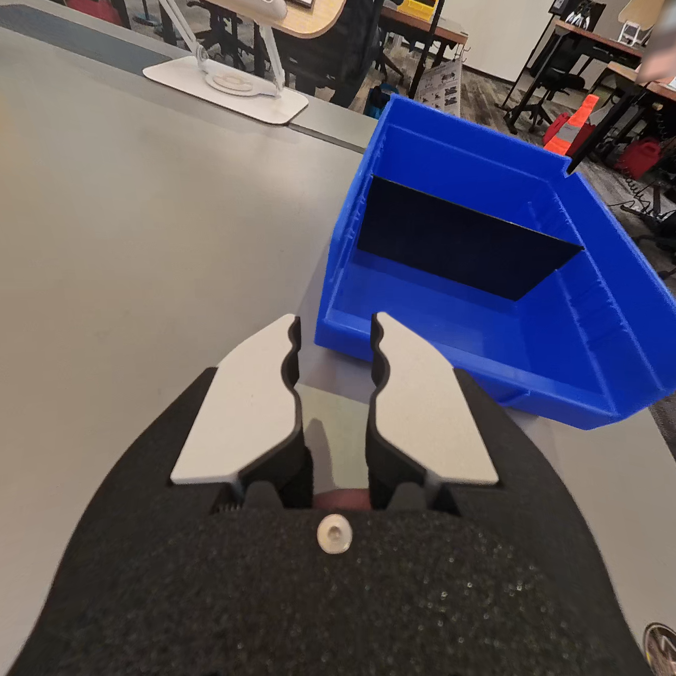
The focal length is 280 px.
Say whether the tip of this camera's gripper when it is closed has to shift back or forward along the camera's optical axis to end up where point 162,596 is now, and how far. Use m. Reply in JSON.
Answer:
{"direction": "back", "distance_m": 0.101}

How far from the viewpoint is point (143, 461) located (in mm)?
64

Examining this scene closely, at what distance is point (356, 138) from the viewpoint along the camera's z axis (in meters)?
0.479

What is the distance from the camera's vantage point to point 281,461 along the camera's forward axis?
0.228ft

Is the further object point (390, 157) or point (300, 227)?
point (390, 157)

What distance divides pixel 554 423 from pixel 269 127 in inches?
20.13

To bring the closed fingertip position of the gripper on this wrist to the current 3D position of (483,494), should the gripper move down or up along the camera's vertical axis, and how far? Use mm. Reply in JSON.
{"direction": "down", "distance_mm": 42}

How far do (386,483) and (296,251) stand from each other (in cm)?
24.6

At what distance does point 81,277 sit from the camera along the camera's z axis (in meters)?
0.209

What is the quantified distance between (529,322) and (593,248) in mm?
78

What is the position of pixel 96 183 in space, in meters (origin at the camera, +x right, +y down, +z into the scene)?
(-0.229, -0.146, 0.269)

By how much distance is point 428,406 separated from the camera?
3.13 inches

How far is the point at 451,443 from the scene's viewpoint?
6.9 centimetres

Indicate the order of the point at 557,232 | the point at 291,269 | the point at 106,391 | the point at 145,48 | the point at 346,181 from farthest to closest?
the point at 145,48 → the point at 346,181 → the point at 557,232 → the point at 291,269 → the point at 106,391

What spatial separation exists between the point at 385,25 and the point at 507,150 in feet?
6.792

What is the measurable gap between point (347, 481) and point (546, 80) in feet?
16.406

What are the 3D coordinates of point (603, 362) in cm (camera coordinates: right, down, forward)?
(18.8, 1.8, 20.0)

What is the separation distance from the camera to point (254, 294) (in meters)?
0.237

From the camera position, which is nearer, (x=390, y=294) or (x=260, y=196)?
(x=390, y=294)

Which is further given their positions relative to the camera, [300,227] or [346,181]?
[346,181]

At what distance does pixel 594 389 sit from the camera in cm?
19.8

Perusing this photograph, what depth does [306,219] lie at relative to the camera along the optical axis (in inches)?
12.42

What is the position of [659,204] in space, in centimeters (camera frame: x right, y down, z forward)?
(328.9, -136.5, 289.7)

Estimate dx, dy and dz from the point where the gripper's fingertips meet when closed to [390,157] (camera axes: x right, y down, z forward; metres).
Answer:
(0.065, -0.209, 0.202)

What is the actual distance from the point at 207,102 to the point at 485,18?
658.4cm

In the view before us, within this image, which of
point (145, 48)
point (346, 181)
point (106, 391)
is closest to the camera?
point (106, 391)

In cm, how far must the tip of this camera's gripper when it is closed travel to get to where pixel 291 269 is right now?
14.0
